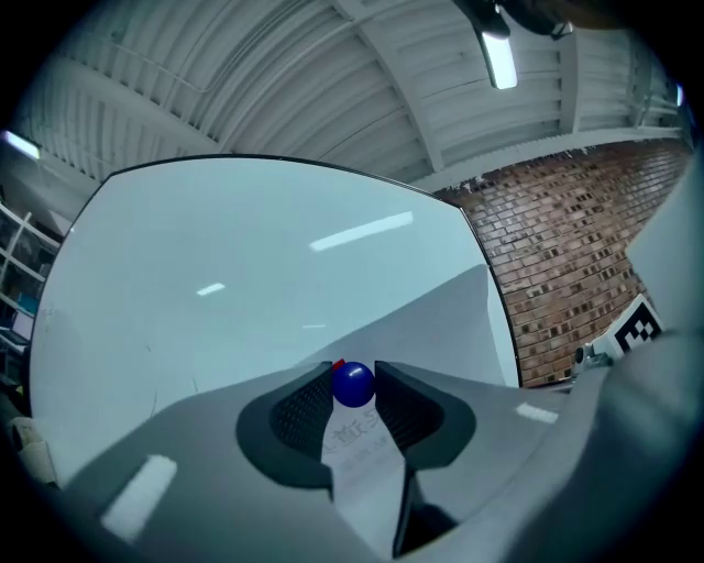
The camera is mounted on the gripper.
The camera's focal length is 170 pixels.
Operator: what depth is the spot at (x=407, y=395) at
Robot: 6.3 cm
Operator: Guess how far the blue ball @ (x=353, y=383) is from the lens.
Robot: 9.4 cm
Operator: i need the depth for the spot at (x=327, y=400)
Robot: 8.8 cm
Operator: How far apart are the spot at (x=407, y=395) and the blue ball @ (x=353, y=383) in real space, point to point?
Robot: 4.2 cm
